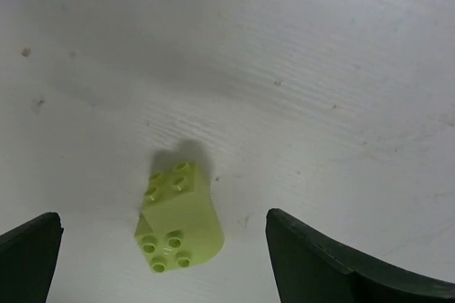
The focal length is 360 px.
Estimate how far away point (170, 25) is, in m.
0.172
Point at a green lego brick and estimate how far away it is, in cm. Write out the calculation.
Location: (178, 233)
Edge pixels: (161, 172), (187, 266)
Size in pixels = √((187 - 161)² + (266 - 172)²) = 98 px
Real size ≈ 6.0 cm
Distance from the camera = focal length × real size / size in pixels = 360 × 6.0 / 98 = 22.0 cm
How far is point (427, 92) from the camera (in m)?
0.178
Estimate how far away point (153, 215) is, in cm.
19.2
